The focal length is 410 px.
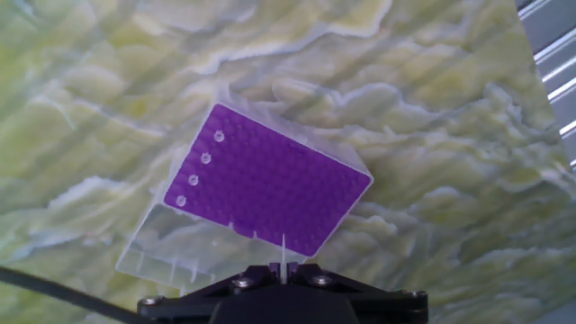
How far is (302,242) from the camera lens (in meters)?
0.299

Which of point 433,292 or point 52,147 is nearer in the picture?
point 52,147

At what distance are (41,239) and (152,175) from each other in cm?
10.5

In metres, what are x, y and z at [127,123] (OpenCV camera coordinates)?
(-0.113, -0.024, 0.282)

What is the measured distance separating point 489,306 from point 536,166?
17.5 cm

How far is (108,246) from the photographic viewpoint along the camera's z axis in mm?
331

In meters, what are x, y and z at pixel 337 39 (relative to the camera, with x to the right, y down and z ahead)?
(0.031, -0.080, 0.274)

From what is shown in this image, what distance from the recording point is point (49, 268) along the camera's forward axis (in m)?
0.333

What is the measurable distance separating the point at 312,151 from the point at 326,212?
5.1 cm

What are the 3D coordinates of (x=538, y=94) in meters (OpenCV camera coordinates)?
(0.193, -0.049, 0.318)

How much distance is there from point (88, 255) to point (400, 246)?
26.9 centimetres

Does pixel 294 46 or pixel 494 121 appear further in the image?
pixel 494 121

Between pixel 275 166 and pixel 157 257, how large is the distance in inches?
5.86

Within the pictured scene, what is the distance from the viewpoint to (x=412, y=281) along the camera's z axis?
1.322ft

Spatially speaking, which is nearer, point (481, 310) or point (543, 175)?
point (543, 175)

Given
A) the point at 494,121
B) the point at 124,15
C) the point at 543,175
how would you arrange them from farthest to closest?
the point at 543,175
the point at 494,121
the point at 124,15

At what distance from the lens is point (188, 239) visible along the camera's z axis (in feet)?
1.106

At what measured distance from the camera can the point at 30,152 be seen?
11.12 inches

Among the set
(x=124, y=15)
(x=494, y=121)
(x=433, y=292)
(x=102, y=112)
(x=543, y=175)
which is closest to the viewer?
(x=124, y=15)

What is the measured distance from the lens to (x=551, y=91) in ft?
1.048

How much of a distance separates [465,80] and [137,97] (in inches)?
9.26

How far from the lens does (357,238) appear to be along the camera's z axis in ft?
1.199

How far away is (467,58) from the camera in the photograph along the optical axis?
29.4 cm
